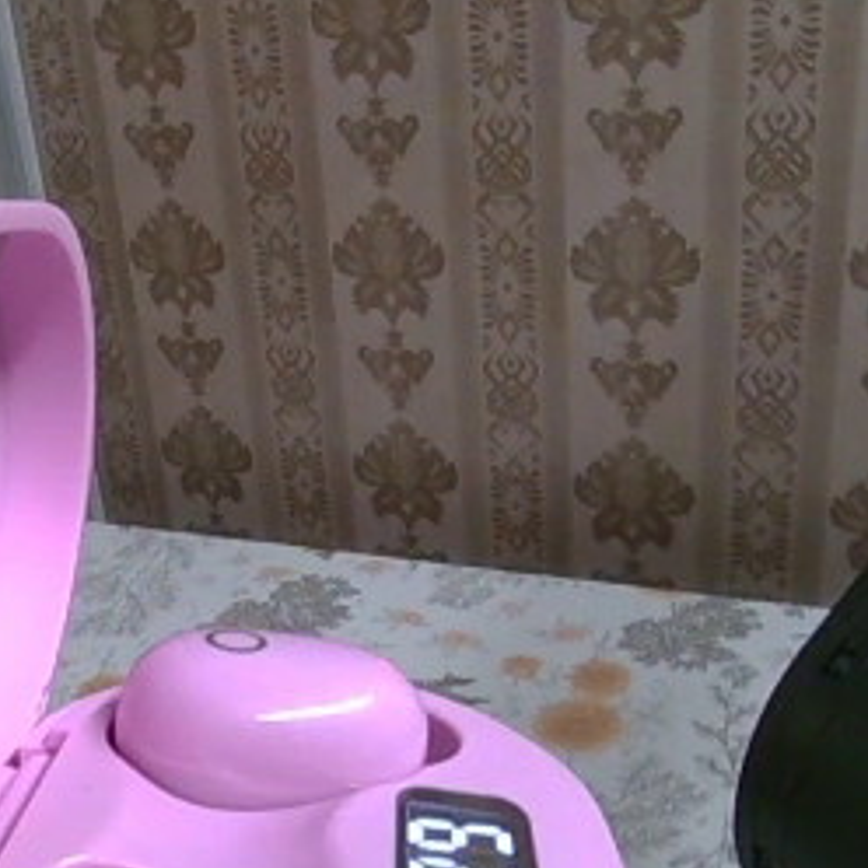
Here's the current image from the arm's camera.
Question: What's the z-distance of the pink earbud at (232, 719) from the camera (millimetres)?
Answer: Around 86 millimetres.

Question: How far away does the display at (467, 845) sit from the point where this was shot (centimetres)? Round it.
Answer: Maybe 8 centimetres.

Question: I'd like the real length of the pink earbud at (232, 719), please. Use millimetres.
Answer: Roughly 21 millimetres at its longest.

